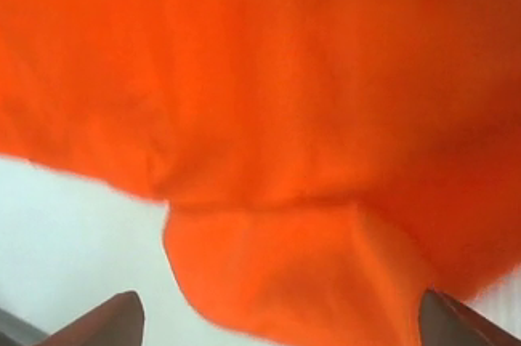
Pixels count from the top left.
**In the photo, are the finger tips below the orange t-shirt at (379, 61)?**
Yes

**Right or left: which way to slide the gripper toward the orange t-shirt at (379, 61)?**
Right

